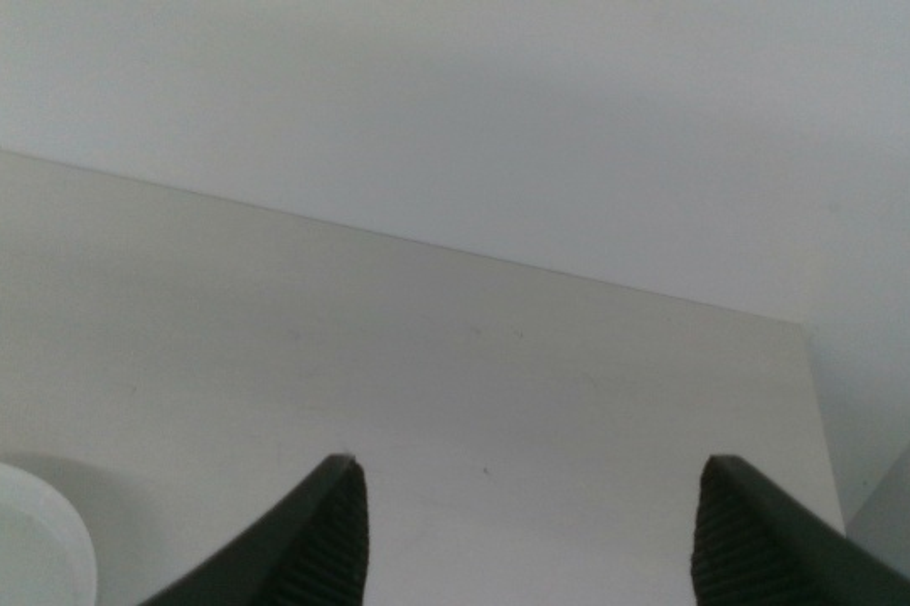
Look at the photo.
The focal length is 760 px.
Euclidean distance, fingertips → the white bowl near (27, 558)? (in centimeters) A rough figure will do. 39cm.
